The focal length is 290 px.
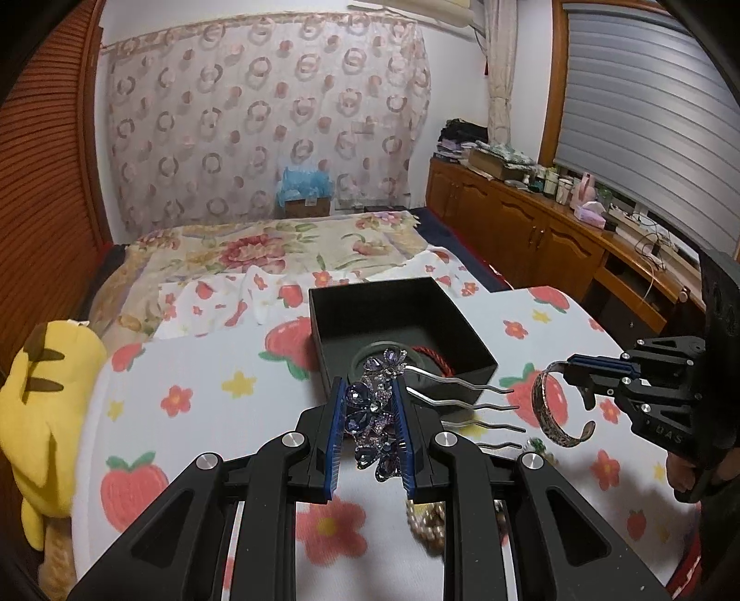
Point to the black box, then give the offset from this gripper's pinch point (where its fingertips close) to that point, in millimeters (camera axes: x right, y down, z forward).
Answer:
(467, 340), offset (87, -12, 111)

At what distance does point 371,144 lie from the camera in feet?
5.877

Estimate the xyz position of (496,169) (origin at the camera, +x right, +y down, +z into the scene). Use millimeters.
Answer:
(774, -884, 1448)

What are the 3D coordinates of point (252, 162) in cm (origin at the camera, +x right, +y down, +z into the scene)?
(-79.6, -102.8, 161.6)

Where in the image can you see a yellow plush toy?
[41, 402]

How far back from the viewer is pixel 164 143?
1.249 m

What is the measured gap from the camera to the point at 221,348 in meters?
0.268

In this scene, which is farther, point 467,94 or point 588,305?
point 467,94

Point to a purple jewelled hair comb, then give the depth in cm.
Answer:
(374,416), 11.5 cm

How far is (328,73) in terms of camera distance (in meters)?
1.377

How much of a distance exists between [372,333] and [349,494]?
17.1cm

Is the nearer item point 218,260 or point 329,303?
point 329,303

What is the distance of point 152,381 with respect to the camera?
221mm

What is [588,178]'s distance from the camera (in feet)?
3.510

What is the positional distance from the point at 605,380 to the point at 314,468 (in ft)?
0.614

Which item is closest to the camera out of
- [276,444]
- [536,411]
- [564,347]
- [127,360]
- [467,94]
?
[276,444]

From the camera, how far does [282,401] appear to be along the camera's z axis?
23.1cm

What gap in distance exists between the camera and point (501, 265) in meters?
1.595

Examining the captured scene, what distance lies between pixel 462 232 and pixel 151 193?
7.375 ft

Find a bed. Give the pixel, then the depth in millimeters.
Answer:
(259, 250), 1031 millimeters

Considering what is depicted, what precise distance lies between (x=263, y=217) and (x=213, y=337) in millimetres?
1869
